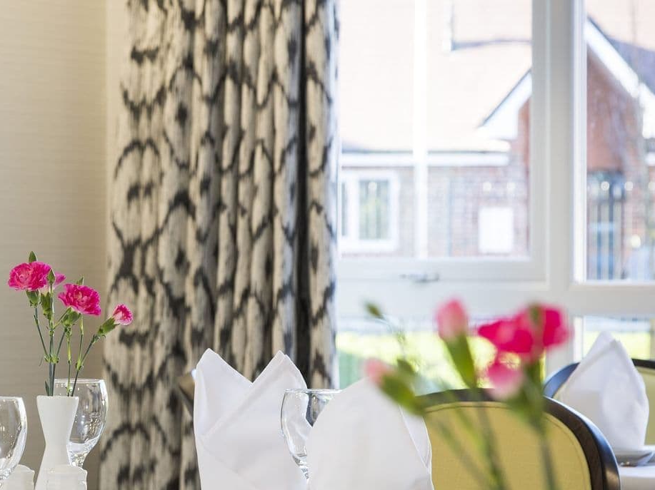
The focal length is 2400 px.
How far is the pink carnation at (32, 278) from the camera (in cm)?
272.9
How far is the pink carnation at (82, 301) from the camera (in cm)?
275.1
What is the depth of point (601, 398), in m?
3.593
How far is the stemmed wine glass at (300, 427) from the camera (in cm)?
258.8
